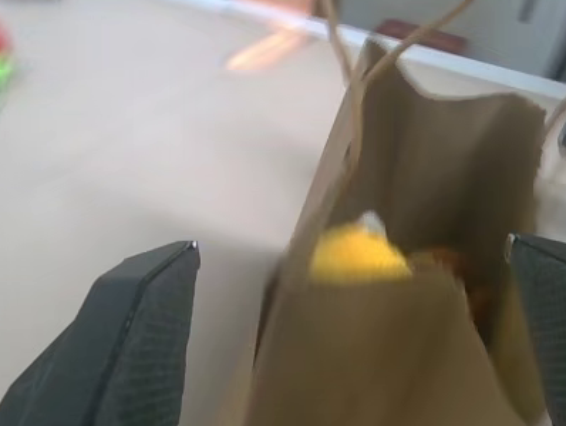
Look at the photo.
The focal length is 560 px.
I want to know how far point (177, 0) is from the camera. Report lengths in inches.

Approximately 34.5in.

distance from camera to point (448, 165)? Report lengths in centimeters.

Approximately 28.7cm.

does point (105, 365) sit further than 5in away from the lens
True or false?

False.

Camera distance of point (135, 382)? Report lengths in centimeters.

Approximately 6.7cm.

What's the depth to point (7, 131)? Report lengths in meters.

Approximately 0.465m.

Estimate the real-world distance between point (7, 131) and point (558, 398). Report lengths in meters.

Approximately 0.476m.

